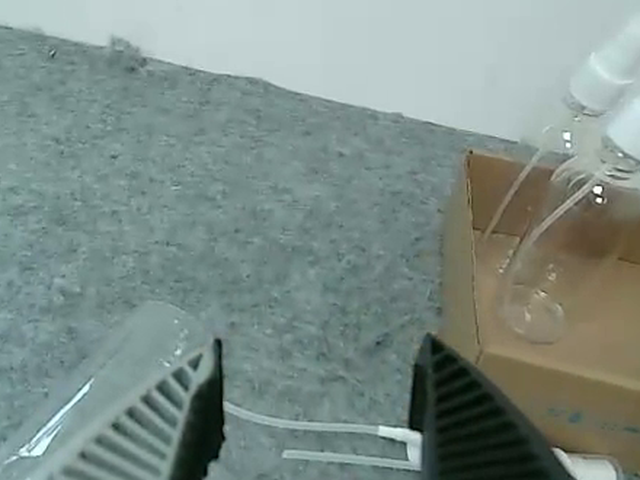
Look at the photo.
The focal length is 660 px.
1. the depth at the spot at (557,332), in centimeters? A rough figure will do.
34 centimeters
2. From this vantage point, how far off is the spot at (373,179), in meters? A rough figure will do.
0.42 meters
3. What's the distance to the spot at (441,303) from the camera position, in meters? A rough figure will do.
0.35 meters
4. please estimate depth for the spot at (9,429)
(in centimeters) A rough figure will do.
25 centimeters
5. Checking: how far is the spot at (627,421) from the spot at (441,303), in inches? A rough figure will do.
4 inches
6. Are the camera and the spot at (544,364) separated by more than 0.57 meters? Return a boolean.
false
